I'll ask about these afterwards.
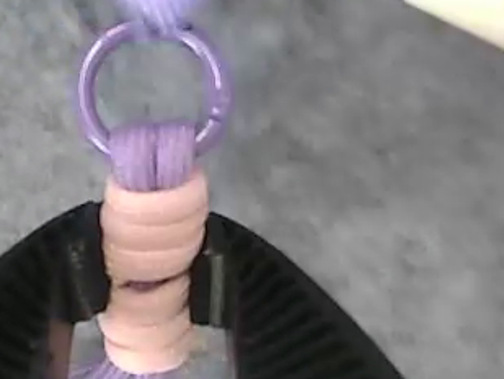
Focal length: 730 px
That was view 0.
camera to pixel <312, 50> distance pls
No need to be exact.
Pixel <312, 50> sits about 14 cm away.
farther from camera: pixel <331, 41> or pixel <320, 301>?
Pixel <331, 41> is the more distant one.
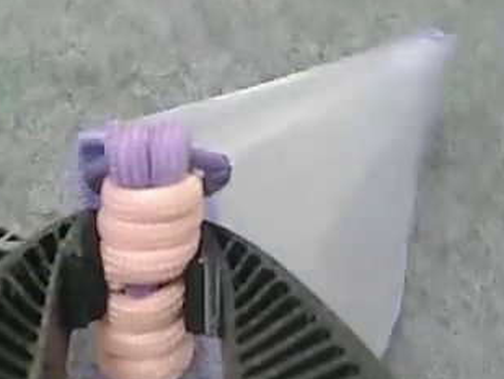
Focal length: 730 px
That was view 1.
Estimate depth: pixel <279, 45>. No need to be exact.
It's roughly 38 cm from the lens.
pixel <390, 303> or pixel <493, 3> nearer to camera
Pixel <390, 303> is in front.
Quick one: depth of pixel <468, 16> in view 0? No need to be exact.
Pixel <468, 16> in view 0 sits about 13 cm away.
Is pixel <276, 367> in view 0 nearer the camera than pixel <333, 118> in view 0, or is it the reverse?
The nearer one is pixel <276, 367> in view 0.
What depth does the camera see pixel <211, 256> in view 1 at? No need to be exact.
It's about 11 cm away.
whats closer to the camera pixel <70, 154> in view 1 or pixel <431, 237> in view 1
The closer one is pixel <70, 154> in view 1.
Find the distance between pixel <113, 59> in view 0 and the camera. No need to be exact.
It's about 14 cm away.
